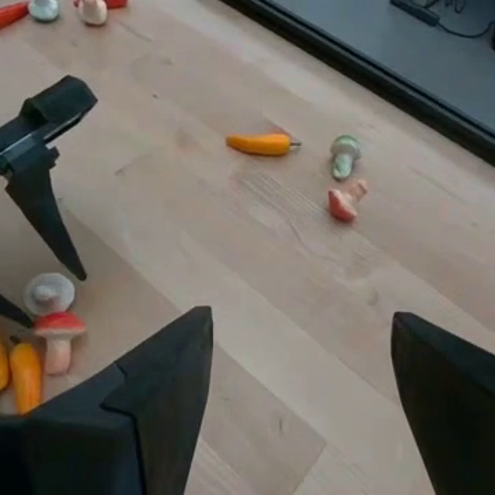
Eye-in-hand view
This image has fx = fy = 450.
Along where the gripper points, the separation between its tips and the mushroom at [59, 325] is 5 inches.
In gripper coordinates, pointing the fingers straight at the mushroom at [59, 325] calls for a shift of 5 inches left and 3 inches down.
